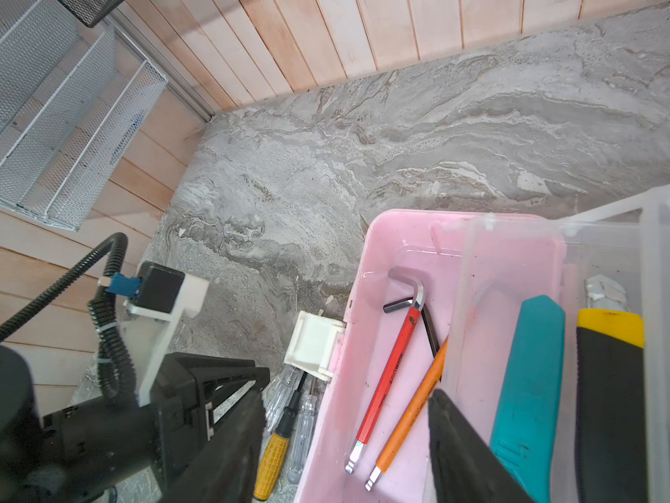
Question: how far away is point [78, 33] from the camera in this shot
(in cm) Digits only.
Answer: 51.3

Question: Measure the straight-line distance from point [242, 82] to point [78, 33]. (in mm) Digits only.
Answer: 285

